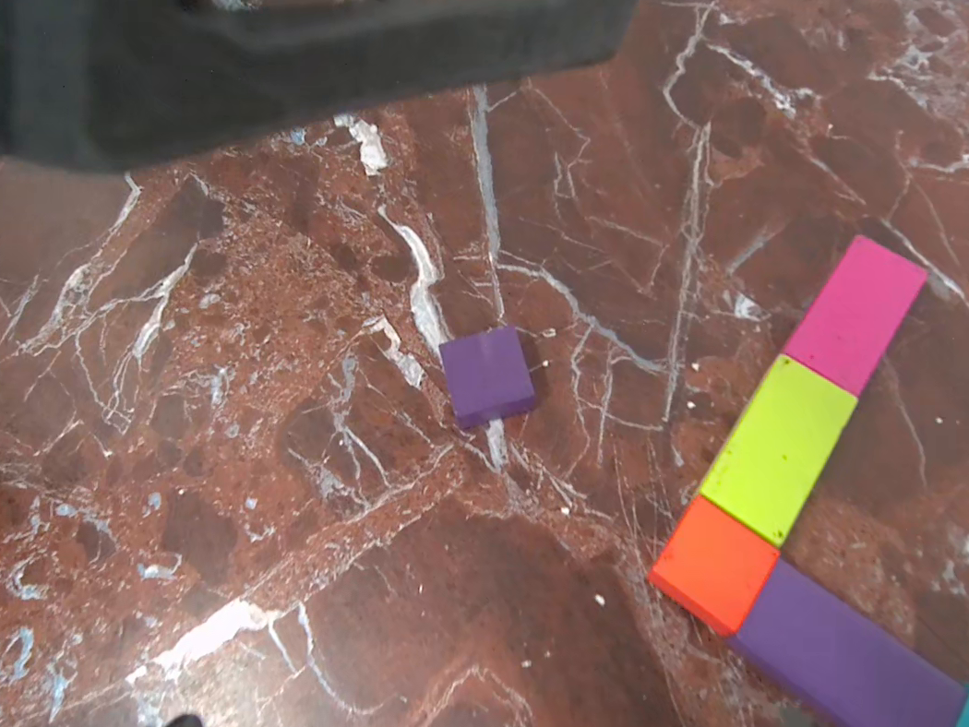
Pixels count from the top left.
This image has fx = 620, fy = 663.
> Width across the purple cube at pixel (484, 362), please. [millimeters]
30 millimeters
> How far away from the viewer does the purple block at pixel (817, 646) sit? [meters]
0.190 meters
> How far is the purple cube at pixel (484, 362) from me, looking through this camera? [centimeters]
23.3 centimeters
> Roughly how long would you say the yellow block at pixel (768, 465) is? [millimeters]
58 millimeters
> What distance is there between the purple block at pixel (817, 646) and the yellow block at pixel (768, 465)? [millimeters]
54 millimeters
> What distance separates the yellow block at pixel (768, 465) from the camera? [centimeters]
21.1 centimeters
